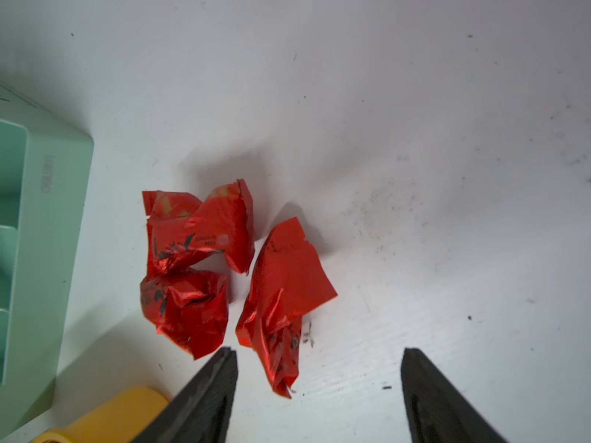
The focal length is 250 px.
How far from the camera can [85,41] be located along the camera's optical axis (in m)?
0.228

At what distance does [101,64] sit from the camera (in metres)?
0.224

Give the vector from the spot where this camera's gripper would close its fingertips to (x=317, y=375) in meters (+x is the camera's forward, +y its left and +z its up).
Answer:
(0.079, -0.009, -0.051)

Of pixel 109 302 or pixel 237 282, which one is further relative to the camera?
pixel 109 302

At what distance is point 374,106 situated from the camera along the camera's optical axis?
140 millimetres

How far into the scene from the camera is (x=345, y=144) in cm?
14.9

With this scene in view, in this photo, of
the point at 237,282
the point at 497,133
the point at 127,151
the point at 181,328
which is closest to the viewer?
the point at 497,133

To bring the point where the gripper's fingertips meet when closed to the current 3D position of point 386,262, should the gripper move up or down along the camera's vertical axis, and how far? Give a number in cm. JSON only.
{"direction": "up", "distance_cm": 2.7}

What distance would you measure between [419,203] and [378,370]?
10.2 centimetres

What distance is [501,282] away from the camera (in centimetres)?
12.7

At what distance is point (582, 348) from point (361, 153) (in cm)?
14.9

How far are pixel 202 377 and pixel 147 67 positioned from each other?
0.221 metres

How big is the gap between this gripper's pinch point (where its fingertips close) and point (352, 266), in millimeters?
72

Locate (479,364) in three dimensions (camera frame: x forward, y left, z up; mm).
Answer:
(134, -104, -75)

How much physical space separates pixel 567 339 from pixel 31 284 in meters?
0.408

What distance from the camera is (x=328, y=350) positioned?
0.169 meters

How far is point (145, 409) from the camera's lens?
21.9cm

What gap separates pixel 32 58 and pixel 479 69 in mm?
383

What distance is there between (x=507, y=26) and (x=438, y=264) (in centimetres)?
11.7

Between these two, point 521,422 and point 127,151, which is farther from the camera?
point 127,151

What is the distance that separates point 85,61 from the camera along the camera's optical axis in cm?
23.1

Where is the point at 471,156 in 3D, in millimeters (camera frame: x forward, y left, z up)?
(126, -94, 32)

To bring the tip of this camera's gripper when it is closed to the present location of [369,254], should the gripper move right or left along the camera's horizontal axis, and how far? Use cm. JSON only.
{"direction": "right", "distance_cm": 3.9}

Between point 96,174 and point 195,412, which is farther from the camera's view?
point 96,174

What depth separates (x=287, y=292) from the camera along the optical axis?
0.437 ft

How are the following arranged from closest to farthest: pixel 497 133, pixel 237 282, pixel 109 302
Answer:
pixel 497 133 < pixel 237 282 < pixel 109 302

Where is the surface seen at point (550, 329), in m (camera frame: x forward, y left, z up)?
(0.121, -0.133, -0.053)
